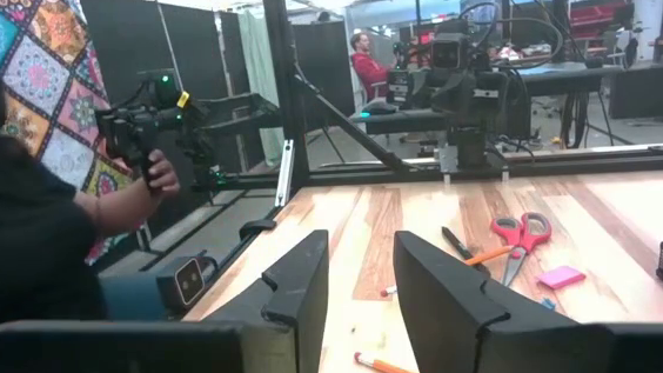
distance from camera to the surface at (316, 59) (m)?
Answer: 4.136 m from the camera.
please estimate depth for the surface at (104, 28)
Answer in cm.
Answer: It's about 236.1 cm away.
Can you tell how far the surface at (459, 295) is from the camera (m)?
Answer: Approximately 0.068 m.
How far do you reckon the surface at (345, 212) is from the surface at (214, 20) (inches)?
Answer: ~134.8 in
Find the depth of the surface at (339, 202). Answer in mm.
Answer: About 716 mm.
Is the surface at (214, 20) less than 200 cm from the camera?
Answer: no
